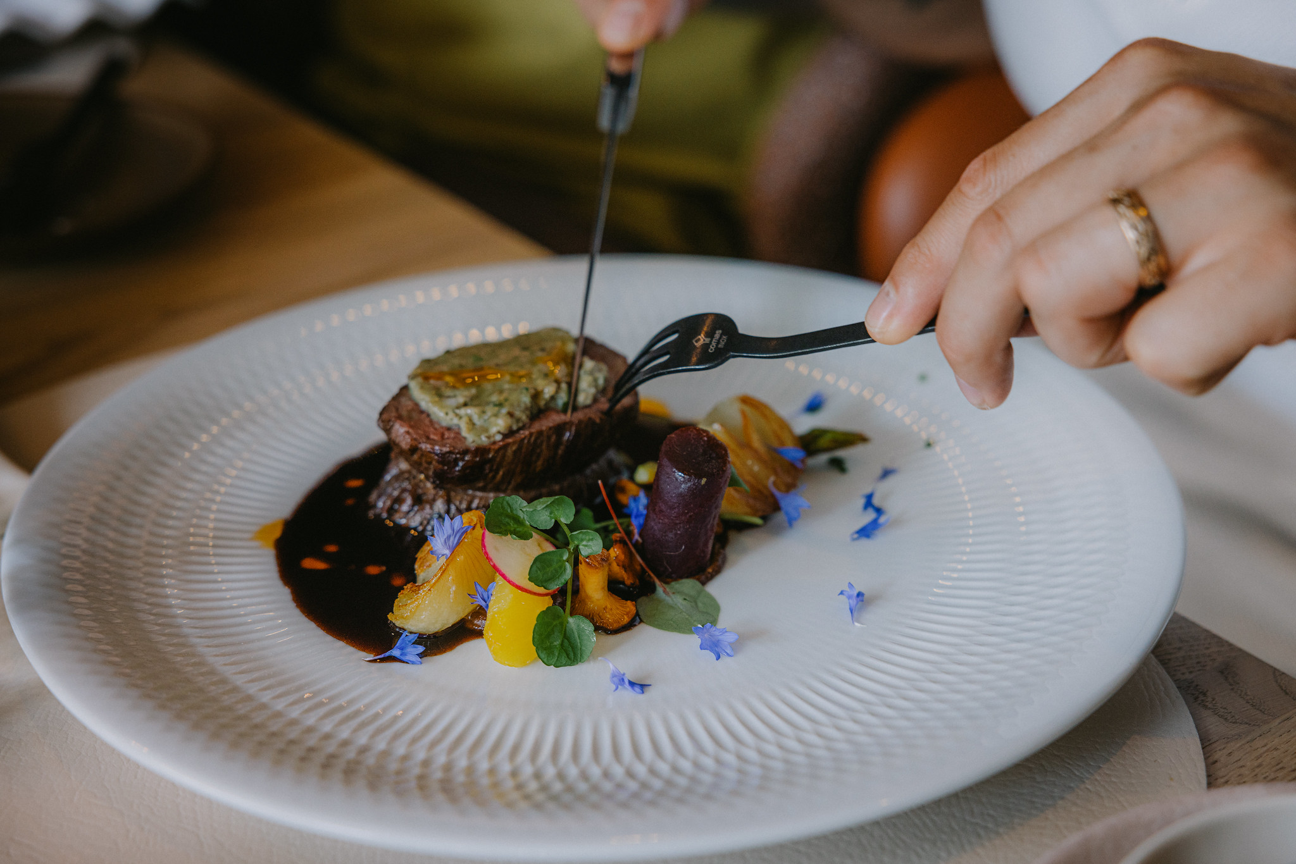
The bigger of the two, the seared beef medallion located at [502, 462] or the gold ring, is the seared beef medallion.
The camera's distance to the black fork comes out to 32 cm.
Of the gold ring and the radish slice, the one with the larger depth is the radish slice.
As the crow flies, the gold ring located at [1141, 236] to the purple beetroot cylinder located at [685, 503] is 12 cm.
